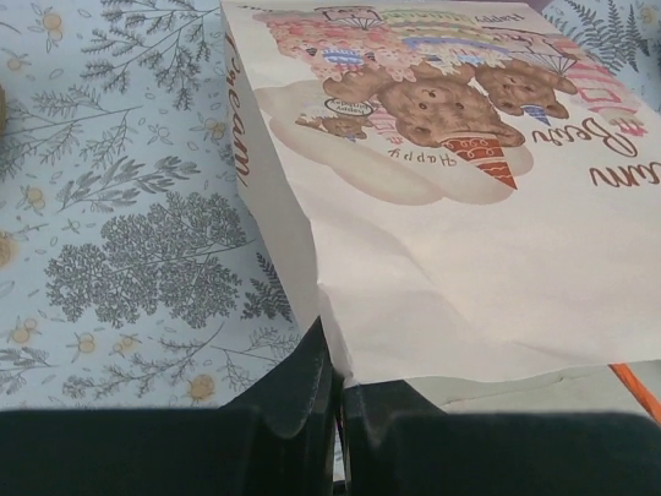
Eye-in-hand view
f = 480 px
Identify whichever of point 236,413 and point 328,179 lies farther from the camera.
point 328,179
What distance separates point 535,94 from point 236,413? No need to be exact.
approx. 225 mm
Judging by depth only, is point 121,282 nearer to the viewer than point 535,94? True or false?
false
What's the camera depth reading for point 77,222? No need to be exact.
approx. 370 mm
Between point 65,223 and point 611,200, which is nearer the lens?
point 611,200
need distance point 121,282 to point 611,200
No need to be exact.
approx. 334 mm
